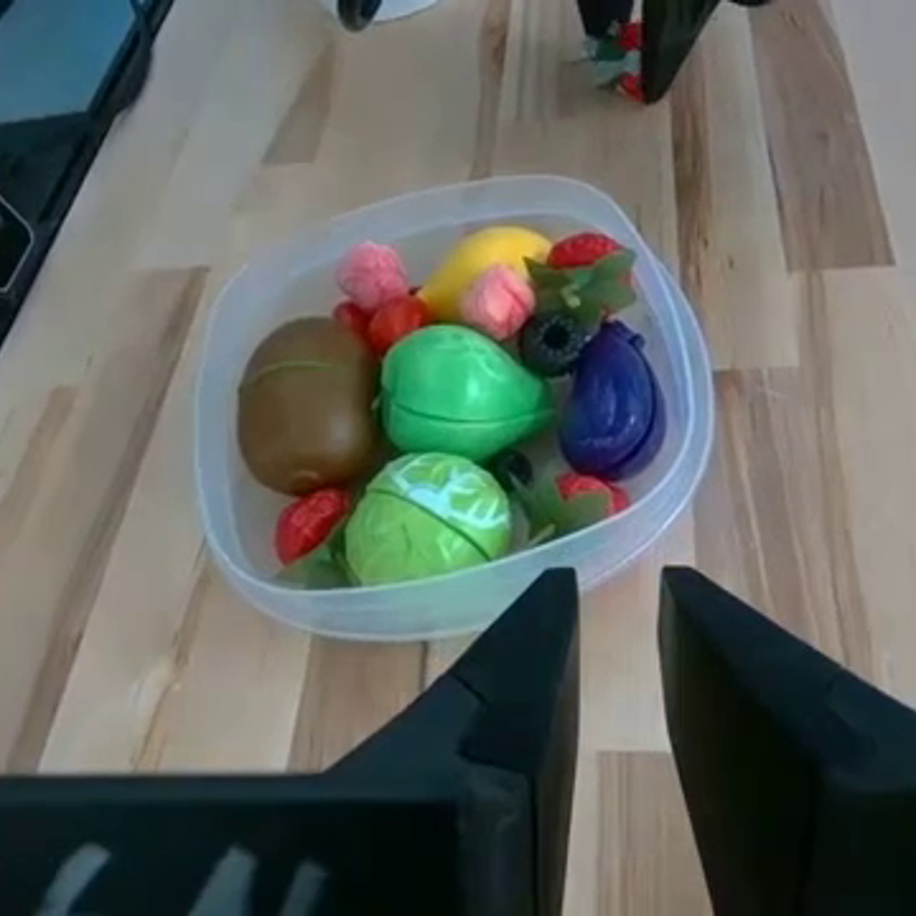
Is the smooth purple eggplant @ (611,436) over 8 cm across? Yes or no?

No.

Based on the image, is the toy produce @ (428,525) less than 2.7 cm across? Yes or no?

No.

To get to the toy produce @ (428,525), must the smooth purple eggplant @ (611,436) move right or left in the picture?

Left.

